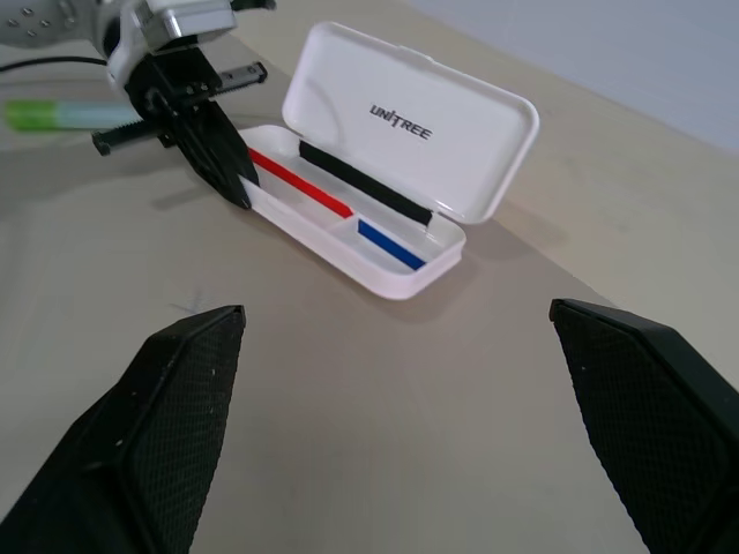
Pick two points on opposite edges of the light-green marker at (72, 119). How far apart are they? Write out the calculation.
Physical span: about 2.4 cm
Opposite edges: (72, 102), (72, 130)
Span in pixels = 130 - 102 = 28 px
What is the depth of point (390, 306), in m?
0.28
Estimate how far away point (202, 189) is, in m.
0.34
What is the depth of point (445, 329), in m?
0.27
